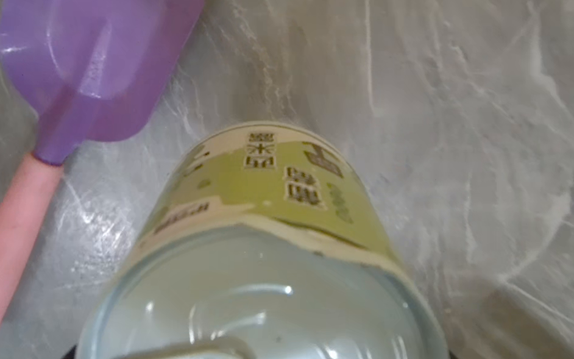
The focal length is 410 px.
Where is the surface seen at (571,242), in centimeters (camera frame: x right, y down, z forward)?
(14.3, 2.8, 22.6)

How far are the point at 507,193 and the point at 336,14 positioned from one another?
4.68 inches

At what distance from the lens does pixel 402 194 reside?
0.209 meters

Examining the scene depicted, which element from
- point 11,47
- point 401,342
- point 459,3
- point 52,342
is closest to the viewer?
point 401,342

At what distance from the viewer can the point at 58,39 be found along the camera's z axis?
16.1 cm

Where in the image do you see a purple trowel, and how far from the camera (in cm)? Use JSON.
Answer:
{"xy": [94, 16], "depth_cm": 15.7}

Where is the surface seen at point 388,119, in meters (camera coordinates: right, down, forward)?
(0.047, -0.027, 0.196)

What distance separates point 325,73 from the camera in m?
0.186

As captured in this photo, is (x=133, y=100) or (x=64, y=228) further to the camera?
(x=64, y=228)

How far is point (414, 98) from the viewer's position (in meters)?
0.194

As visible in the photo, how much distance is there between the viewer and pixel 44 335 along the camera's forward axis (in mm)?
215

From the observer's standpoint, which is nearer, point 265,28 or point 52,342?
point 265,28

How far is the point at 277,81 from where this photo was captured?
0.185 metres

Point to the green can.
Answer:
(265, 353)

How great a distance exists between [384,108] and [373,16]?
40 mm

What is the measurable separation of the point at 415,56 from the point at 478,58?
0.029 meters

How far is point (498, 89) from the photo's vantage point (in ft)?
0.644

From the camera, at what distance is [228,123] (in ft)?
0.618

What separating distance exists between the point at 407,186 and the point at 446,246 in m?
0.038
